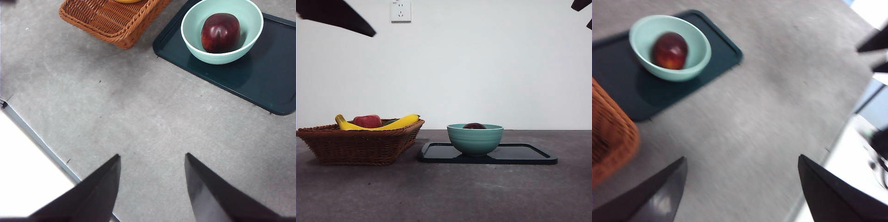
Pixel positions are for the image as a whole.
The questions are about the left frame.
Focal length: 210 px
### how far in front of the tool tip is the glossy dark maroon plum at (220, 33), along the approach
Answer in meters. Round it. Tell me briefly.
About 0.24 m, forward only.

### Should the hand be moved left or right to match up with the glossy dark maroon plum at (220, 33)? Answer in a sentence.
The answer is right.

